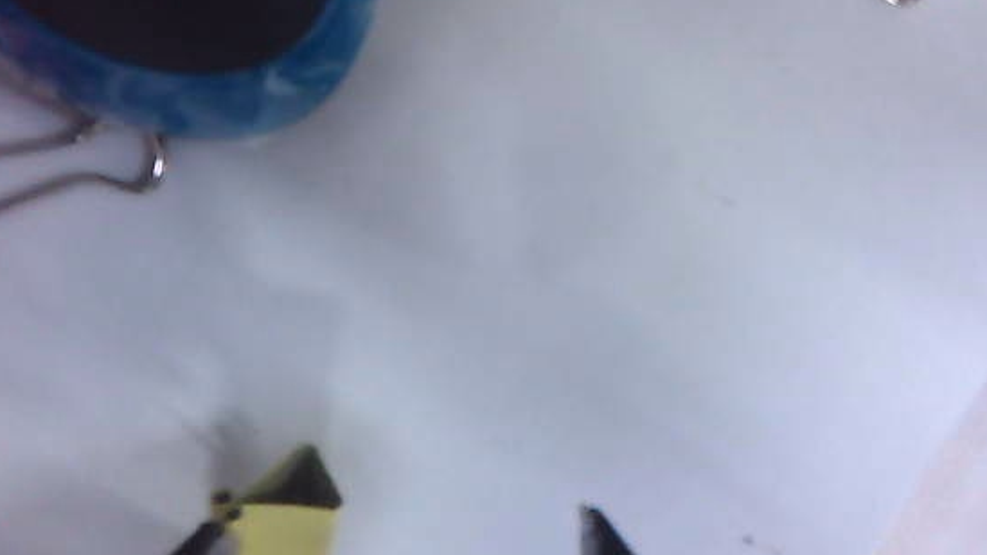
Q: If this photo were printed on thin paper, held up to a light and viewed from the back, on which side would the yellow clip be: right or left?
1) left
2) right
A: 2
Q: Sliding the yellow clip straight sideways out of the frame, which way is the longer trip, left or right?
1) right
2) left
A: 1
